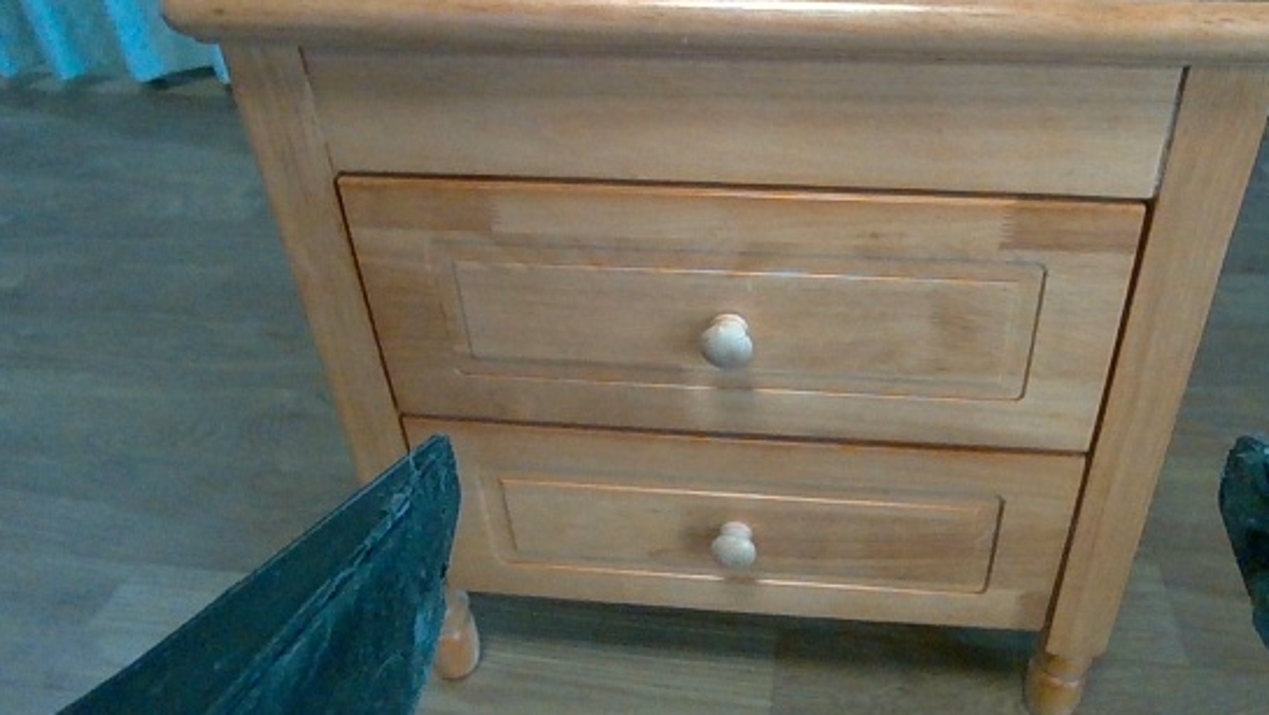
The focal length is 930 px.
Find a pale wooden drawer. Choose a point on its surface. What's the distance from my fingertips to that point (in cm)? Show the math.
Where the fingertips would meet: at (819, 459), depth: about 10.0 cm
Pale wooden drawer: at (618, 117), depth: about 40.1 cm
Ahead = object depth - fingertip depth = 40.1 - 10.0 = 30.1 cm
Right of the fingertips: about -6.4 cm
Down from the fingertips: about -8.0 cm
Straight-line distance = sqrt(ahead^2 + right^2 + down^2) = sqrt(30.1^2 + (-6.4)^2 + (-8.0)^2) = 31.8 cm
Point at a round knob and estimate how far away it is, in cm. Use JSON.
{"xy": [727, 345], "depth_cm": 44.1}
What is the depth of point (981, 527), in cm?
51.3
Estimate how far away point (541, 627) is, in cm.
69.2
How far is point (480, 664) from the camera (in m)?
0.666
